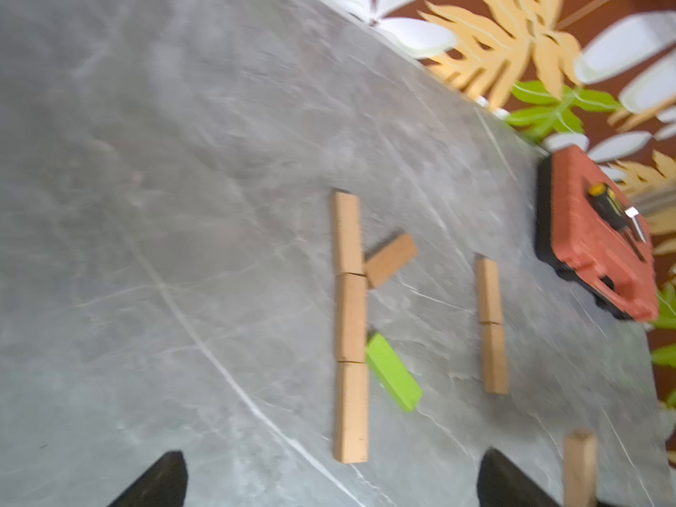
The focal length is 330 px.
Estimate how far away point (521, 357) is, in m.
0.433
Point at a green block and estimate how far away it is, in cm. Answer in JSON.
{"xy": [388, 367], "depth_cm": 30.7}
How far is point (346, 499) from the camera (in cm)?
27.4
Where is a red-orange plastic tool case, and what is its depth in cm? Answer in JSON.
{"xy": [589, 252], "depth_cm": 46.2}
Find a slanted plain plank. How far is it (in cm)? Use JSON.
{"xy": [398, 252], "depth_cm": 34.2}
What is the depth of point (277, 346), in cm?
27.0
